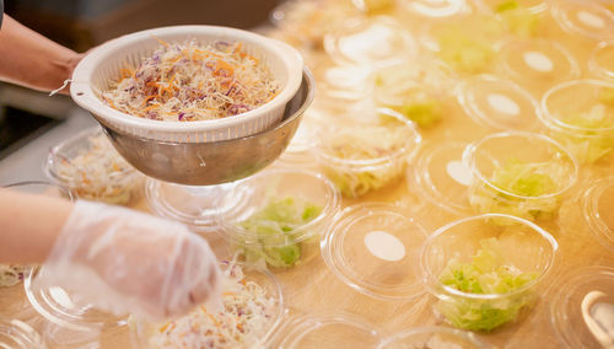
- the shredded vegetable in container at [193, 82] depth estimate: 89.0 centimetres
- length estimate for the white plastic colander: 23.8 centimetres
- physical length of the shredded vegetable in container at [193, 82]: 18.2 centimetres
